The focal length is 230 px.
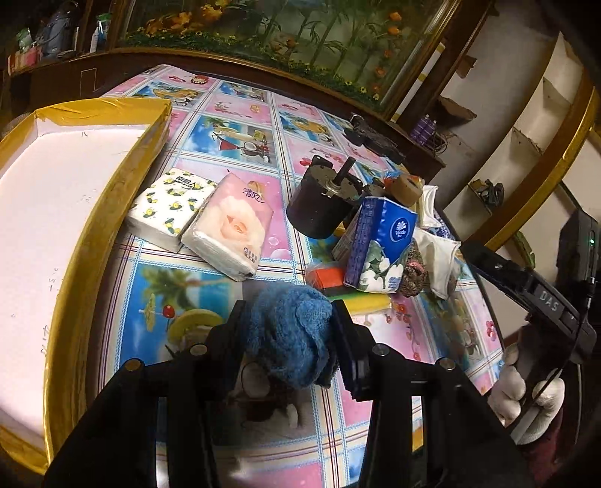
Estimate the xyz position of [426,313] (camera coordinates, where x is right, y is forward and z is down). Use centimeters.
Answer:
(16.6, 23.7, 8.0)

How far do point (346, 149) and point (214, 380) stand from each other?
483 mm

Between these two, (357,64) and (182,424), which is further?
(357,64)

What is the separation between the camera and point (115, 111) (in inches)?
6.89

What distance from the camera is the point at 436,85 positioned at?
3.448 feet

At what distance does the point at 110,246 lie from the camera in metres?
0.114

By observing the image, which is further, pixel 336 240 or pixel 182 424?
pixel 336 240

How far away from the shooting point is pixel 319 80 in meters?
1.090

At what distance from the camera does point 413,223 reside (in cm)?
17.2

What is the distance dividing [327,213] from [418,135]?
1.521m

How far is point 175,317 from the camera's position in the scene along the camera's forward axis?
13.4cm

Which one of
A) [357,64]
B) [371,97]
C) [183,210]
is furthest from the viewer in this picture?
[371,97]

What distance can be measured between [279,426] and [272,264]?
12.7cm

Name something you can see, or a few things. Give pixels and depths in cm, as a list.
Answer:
- blue cloth [289, 333]: 9.7 cm

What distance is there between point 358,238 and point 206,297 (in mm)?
120

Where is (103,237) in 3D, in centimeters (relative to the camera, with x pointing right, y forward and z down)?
(-10.6, 10.1, -0.5)

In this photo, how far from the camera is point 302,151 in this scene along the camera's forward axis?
35.4cm

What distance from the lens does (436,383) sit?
0.055 metres
